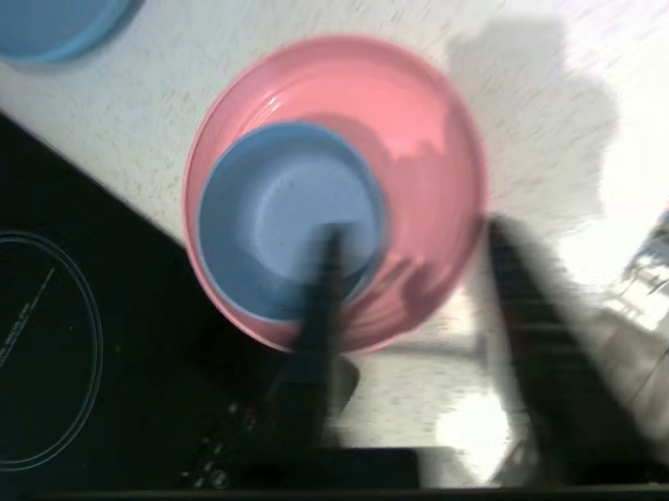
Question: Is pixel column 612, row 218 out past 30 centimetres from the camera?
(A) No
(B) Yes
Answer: A

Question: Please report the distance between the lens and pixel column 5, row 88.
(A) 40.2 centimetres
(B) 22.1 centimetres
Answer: A

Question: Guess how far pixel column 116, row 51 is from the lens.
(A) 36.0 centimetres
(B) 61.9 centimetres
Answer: A

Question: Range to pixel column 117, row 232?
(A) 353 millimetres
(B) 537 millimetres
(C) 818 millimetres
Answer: A

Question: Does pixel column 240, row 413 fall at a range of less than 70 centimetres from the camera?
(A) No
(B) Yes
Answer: B

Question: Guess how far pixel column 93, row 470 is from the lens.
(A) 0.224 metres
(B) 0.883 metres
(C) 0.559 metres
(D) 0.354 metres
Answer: D

